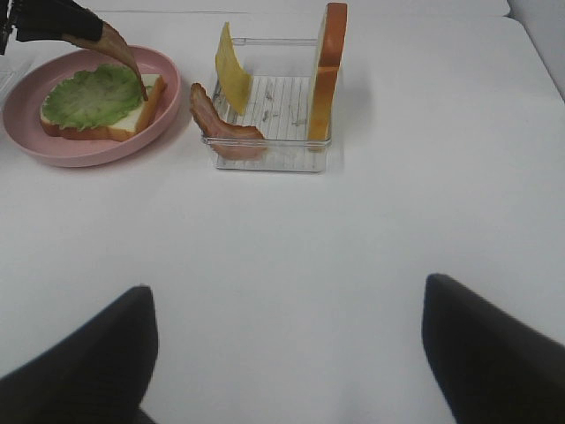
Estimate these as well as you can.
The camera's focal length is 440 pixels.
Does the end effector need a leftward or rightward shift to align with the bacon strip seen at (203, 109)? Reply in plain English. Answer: My answer: left.
